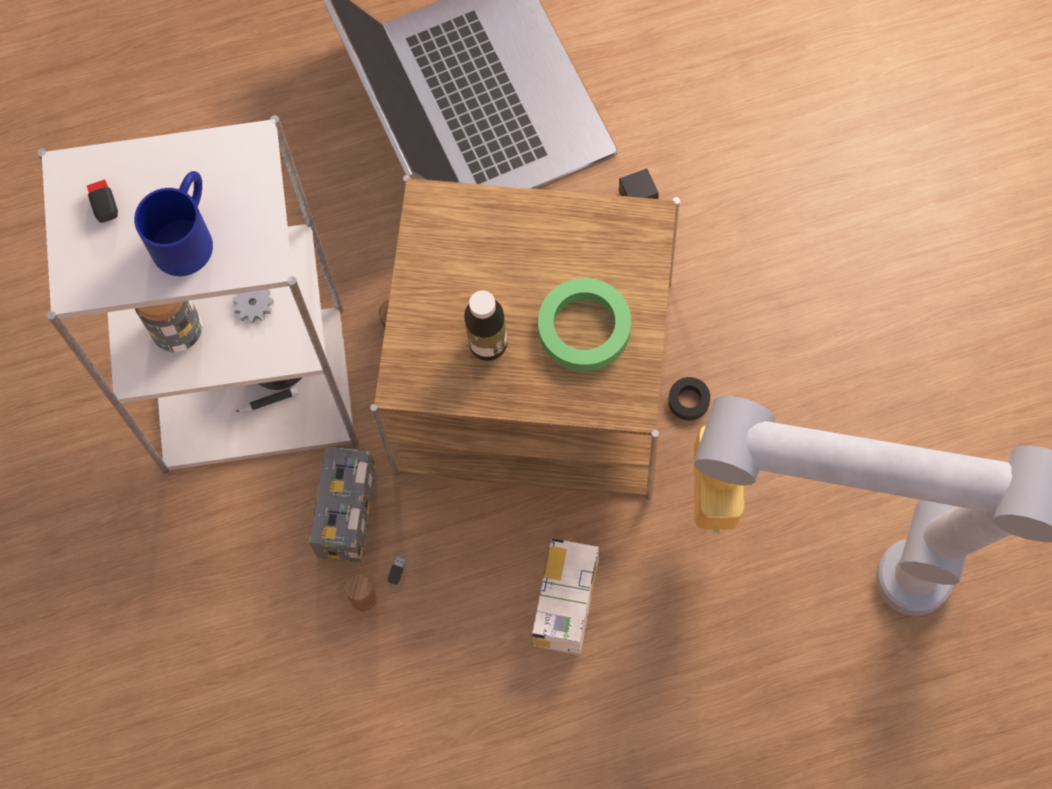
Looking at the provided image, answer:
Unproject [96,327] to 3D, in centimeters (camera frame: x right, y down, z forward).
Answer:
(-60.4, -9.4, 262.4)

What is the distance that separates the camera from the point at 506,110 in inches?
106.36

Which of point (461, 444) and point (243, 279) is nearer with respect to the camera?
point (243, 279)

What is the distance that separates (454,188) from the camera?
2373 mm

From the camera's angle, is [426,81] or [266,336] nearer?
[266,336]

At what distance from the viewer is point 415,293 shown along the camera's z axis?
7.634 feet

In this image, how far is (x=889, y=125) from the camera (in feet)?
8.81

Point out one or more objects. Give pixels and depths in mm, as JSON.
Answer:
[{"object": "mug", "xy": [175, 228], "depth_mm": 2037}]

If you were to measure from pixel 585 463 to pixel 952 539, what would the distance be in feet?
1.79

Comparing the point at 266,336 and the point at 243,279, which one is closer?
the point at 243,279

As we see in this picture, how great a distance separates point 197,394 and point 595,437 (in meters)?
0.57

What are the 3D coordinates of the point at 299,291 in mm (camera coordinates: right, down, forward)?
(-248, -113, 2039)

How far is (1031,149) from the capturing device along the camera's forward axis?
2.67 m

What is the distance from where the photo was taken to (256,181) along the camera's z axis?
2.06 metres

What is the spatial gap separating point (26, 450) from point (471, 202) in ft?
2.38

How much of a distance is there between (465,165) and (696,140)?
336 mm

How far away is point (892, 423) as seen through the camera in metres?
2.54

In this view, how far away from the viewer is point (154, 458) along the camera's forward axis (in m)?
2.48
